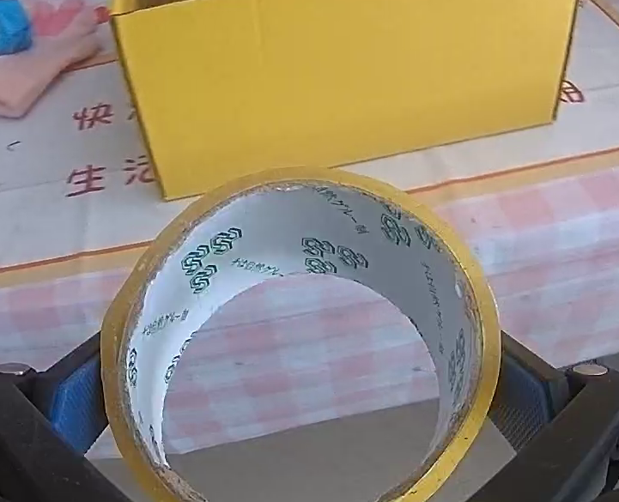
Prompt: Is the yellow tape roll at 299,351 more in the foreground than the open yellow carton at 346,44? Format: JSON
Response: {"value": false}

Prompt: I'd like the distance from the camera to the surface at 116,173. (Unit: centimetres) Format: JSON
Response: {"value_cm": 36.7}

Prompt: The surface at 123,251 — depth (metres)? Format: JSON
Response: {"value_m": 0.328}

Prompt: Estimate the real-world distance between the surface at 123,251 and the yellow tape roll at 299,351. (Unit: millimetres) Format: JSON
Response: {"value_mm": 111}

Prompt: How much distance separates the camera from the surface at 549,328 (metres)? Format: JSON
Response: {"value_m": 0.389}

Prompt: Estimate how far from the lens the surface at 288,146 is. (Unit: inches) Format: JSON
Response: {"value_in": 13.2}

